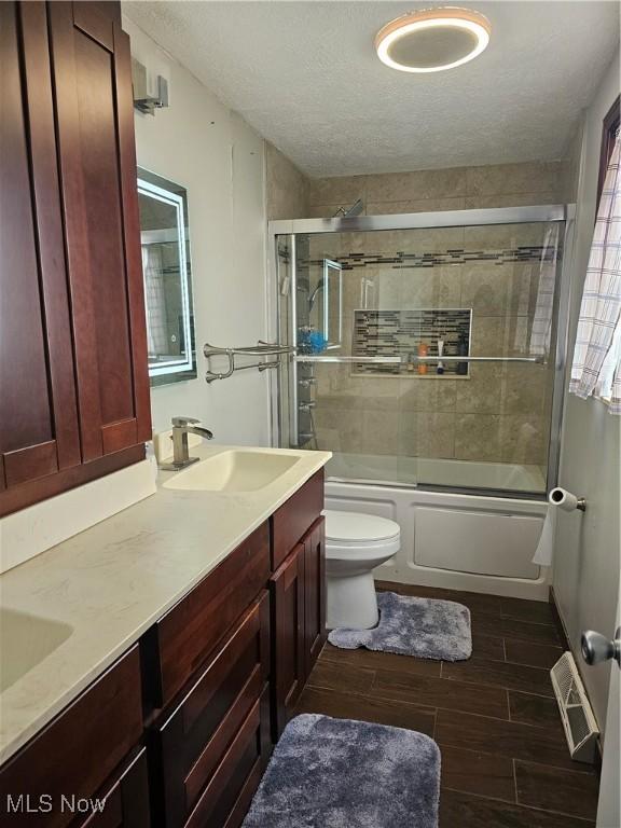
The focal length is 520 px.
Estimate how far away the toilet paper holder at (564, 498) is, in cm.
204.9
